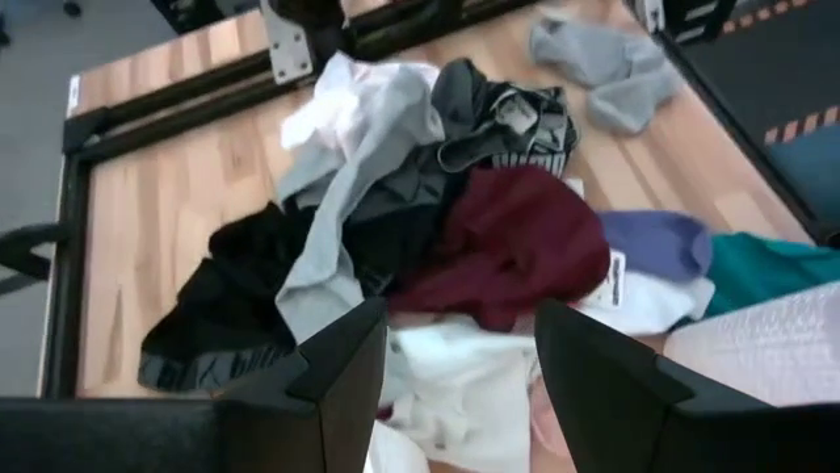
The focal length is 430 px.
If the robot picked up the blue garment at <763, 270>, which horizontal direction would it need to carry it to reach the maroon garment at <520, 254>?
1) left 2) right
1) left
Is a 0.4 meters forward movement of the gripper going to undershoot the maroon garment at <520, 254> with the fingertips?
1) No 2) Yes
1) No
